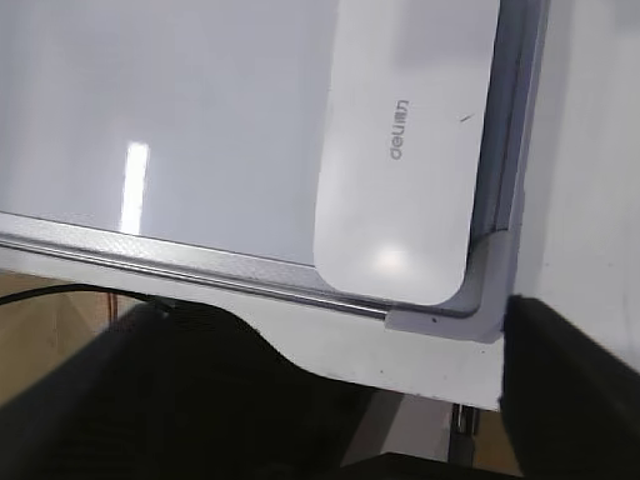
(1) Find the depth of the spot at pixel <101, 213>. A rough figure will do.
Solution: About 31 centimeters.
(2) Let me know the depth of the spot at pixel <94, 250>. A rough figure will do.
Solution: About 31 centimeters.
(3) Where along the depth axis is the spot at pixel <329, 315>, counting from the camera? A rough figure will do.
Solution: About 29 centimeters.
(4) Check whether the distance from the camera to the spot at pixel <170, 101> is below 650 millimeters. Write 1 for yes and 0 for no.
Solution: 1
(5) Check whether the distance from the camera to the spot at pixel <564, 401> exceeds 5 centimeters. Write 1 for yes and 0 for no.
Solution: 1
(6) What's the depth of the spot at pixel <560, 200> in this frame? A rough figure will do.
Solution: About 26 centimeters.
